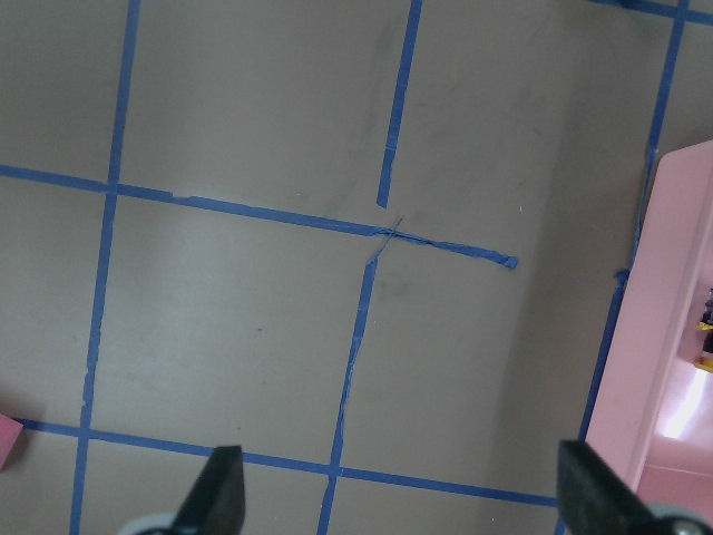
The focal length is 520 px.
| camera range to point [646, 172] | 475 millimetres |
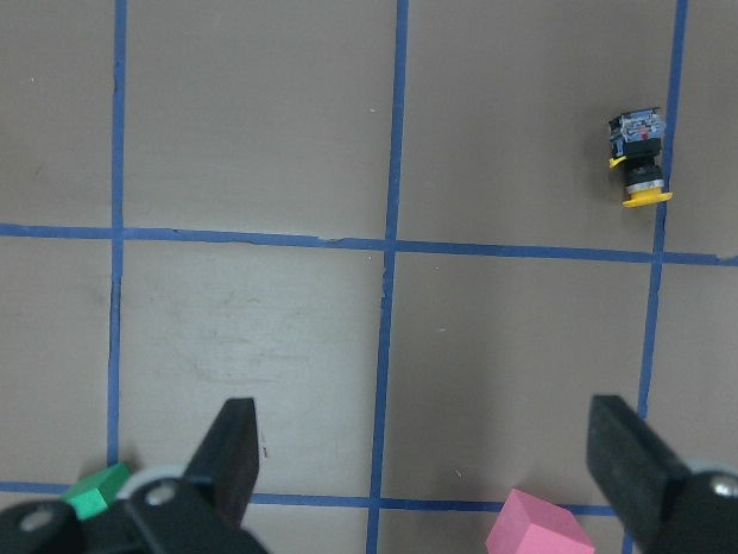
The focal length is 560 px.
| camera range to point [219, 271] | 492 millimetres |
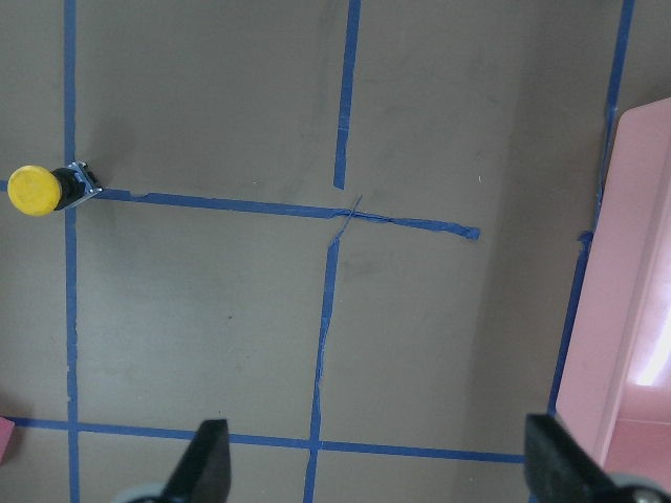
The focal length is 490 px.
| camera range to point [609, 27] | 421 millimetres |
